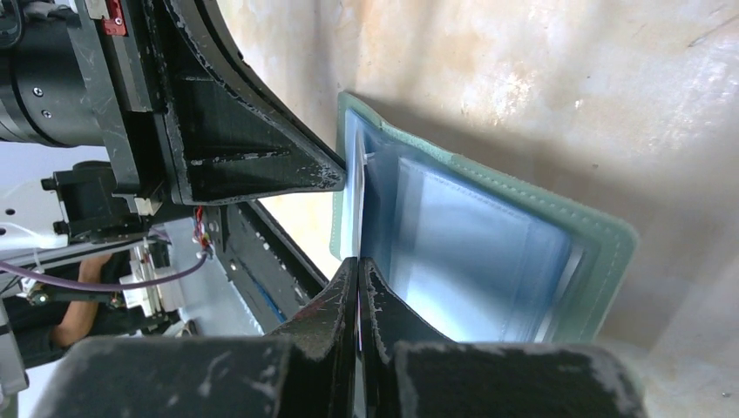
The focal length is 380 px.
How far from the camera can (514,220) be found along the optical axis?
0.129 meters

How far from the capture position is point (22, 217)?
356 millimetres

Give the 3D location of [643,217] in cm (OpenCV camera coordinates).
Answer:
(7.8, 0.2, 10.6)

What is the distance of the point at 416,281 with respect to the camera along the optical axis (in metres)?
0.177

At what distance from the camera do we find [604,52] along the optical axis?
0.342 feet

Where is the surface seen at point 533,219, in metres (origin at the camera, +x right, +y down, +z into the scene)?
(0.054, 0.003, 0.123)

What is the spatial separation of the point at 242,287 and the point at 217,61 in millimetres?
317

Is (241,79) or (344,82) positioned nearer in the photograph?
(241,79)

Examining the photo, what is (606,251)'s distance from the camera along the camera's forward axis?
112 mm

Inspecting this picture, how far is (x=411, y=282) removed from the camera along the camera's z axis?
180 mm

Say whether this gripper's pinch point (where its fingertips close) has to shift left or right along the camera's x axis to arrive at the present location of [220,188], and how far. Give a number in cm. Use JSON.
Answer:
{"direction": "left", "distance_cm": 7.4}

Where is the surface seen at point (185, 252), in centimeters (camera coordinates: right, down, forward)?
(-34.3, 7.7, 69.6)

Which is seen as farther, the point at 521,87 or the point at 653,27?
the point at 521,87

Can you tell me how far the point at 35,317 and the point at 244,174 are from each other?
1483mm

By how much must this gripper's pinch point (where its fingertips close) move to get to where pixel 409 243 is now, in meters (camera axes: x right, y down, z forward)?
(0.022, -0.006, 0.025)

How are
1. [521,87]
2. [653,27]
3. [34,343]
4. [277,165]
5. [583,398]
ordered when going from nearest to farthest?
1. [583,398]
2. [653,27]
3. [521,87]
4. [277,165]
5. [34,343]

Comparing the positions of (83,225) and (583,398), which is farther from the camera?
(83,225)

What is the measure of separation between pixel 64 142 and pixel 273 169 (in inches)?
3.72

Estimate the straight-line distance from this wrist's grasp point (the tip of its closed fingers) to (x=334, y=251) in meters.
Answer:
0.100

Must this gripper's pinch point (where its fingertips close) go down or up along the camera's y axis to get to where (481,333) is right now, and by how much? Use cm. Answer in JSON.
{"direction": "down", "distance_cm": 3.0}

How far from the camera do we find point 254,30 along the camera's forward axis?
0.894ft

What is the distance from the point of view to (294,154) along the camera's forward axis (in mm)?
194

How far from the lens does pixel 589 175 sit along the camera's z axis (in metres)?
0.115

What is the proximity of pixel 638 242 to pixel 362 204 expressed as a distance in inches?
4.42

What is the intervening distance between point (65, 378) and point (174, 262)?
88.6 cm

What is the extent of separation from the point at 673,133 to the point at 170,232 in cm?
82.8

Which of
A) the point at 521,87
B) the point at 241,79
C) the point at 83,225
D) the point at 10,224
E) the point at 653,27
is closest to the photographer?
the point at 653,27
